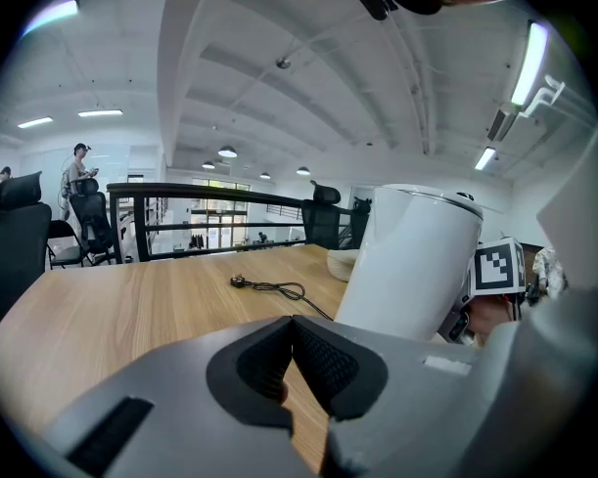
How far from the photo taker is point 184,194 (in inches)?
26.64

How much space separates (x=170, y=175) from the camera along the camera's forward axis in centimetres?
464.4

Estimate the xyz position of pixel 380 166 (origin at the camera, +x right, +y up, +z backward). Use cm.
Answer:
(289.0, 256.3, -460.2)

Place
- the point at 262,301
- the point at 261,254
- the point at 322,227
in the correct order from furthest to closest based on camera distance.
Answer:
1. the point at 322,227
2. the point at 261,254
3. the point at 262,301

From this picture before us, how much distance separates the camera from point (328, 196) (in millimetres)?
1202

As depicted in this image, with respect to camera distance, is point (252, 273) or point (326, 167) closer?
point (252, 273)

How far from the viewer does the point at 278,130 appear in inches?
170.22

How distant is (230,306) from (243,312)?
0.107 ft

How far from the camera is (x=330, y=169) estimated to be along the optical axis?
5.73m

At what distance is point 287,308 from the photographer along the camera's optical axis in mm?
317

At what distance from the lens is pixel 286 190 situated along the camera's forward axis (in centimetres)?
647.2

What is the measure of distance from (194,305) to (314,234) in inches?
36.67

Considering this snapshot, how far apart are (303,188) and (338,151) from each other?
207.2cm

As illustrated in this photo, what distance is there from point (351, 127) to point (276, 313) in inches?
212.24

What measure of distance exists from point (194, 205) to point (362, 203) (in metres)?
7.08

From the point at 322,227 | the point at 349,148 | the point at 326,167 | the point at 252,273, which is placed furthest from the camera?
the point at 326,167

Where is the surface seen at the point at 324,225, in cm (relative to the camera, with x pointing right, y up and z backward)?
(21.1, 11.4, -121.6)

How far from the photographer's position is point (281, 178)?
646.3 cm

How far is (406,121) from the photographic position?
8.752 ft

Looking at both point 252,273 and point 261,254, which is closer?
point 252,273

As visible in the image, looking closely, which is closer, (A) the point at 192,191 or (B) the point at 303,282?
(B) the point at 303,282

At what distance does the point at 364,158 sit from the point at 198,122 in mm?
5852

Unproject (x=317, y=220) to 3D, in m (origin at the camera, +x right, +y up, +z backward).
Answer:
(0.145, 0.145, -1.141)
